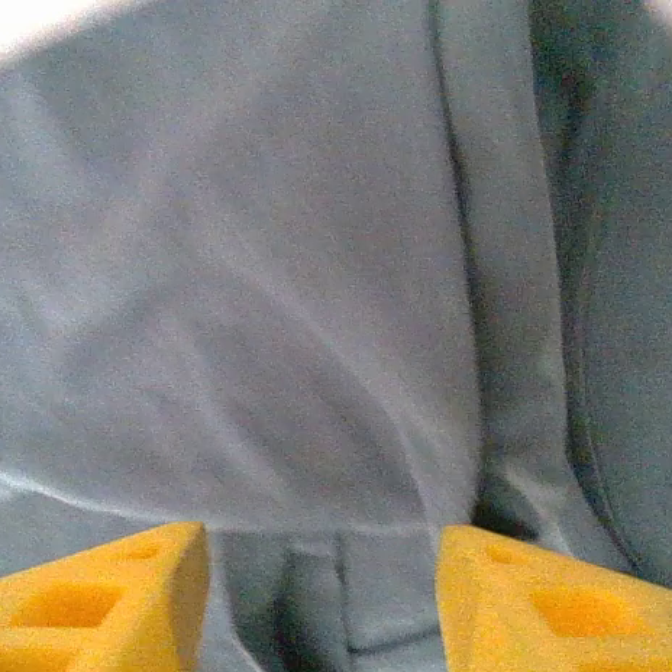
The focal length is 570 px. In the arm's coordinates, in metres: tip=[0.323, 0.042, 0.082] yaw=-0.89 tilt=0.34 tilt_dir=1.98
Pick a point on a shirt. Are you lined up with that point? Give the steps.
Shirt: at (277, 290)
Going straight down, the gripper lands at: (404, 386)
Offset right in the image ≈ -0.038 m
Offset up in the image ≈ 0.022 m
Image right, in the arm's axes = (cos(yaw), sin(yaw)) = (cos(-0.89), sin(-0.89)) = (0.629, -0.777)
Image up, in the arm's axes = (-sin(yaw), cos(yaw)) = (0.777, 0.629)
Move = offset right × image right + offset up × image up = -0.038 × (0.629, -0.777) + 0.022 × (0.777, 0.629) = (-0.007, 0.043) m
Goal = tip + move = (0.323, 0.042) + (-0.007, 0.043) = (0.316, 0.085) m
Distance to move = √((-0.007)² + 0.043²) = 0.044 m
Lined up (within 0.02 m)? 0.044 ≥ 0.02, so no
